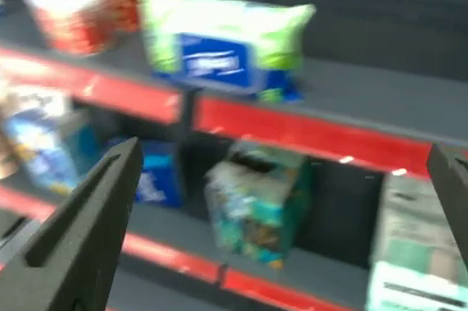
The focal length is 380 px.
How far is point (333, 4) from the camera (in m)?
0.634
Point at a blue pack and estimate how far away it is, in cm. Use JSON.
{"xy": [159, 191], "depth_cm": 84.3}
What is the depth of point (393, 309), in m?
0.644
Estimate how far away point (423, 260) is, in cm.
66.4
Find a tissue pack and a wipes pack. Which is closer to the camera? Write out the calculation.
Tissue pack: pixel (421, 294), depth ≈ 64.7 cm
Wipes pack: pixel (222, 44), depth ≈ 41.6 cm
Comparison: 41.6 < 64.7
Closer: wipes pack
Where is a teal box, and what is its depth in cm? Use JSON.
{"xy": [258, 185], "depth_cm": 63.5}
